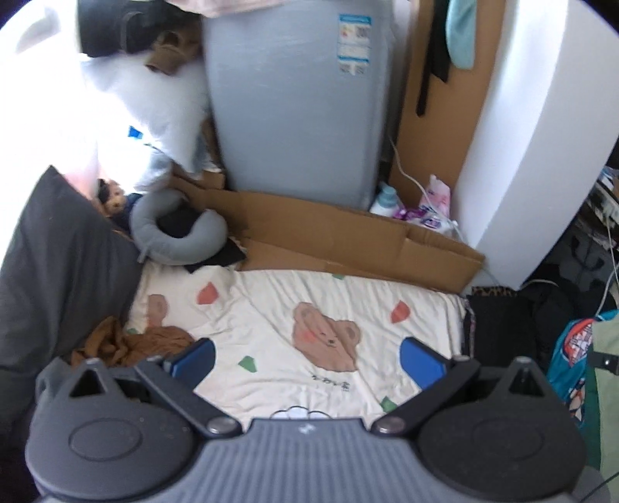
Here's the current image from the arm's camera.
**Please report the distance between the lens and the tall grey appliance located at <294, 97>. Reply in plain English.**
From the viewpoint of this photo, the tall grey appliance located at <294, 97> is 23.0in away.

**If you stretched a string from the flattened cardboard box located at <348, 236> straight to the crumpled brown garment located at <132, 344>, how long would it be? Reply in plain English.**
The flattened cardboard box located at <348, 236> and the crumpled brown garment located at <132, 344> sit about 28.2in from each other.

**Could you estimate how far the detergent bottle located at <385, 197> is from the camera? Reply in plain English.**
The range from the camera to the detergent bottle located at <385, 197> is 31.2in.

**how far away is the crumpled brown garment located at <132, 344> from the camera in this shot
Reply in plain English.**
The distance from the camera to the crumpled brown garment located at <132, 344> is 27.2in.

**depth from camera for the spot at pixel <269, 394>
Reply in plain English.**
The photo places the spot at pixel <269, 394> at a depth of 26.1in.

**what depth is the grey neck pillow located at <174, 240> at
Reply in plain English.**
Judging by eye, the grey neck pillow located at <174, 240> is 30.1in from the camera.

